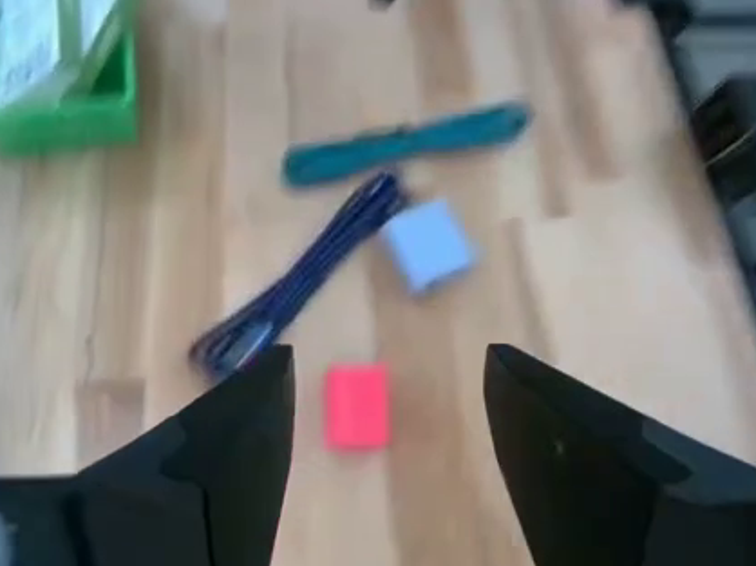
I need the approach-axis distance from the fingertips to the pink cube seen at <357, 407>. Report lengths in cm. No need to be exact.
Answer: 16 cm.
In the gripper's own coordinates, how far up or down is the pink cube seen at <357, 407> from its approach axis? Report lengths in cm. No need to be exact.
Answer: 11 cm down.
